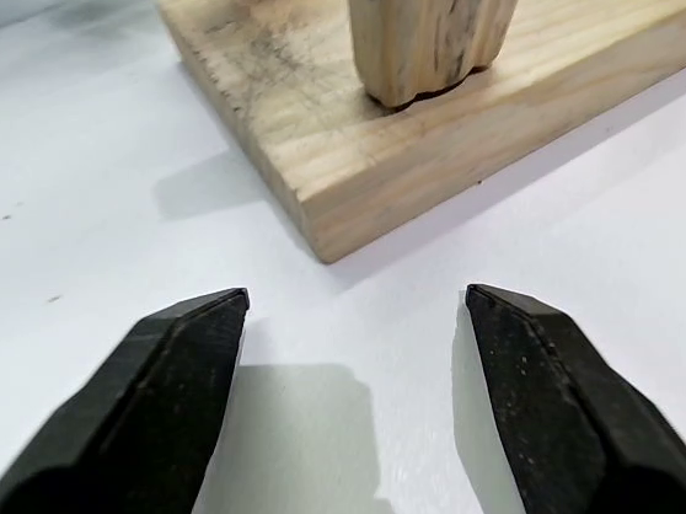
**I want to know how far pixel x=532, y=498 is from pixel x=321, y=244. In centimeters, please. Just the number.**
7.7

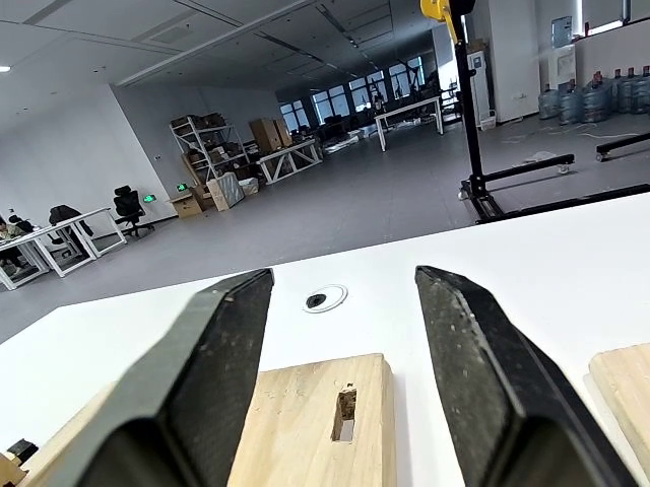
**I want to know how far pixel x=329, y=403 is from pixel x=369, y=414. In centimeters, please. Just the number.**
2.8

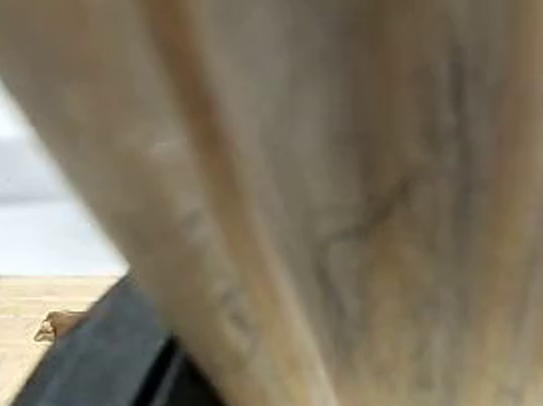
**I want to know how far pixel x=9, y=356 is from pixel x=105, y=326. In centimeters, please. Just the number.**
19.6

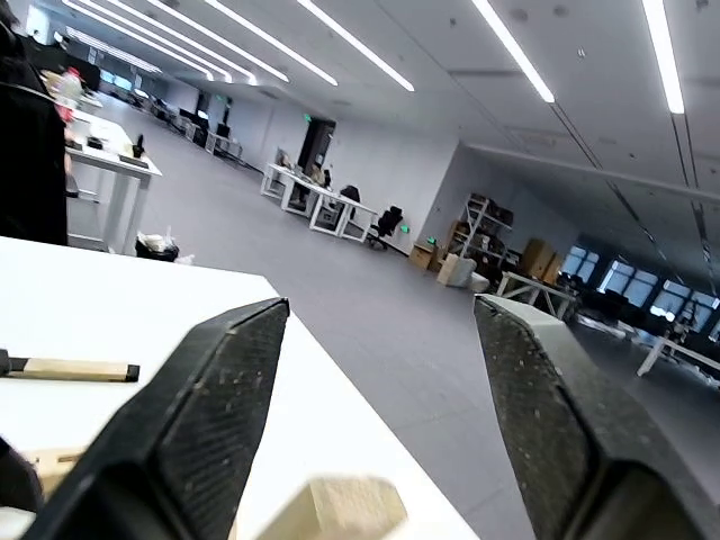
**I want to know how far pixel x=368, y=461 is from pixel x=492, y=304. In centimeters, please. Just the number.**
45.5

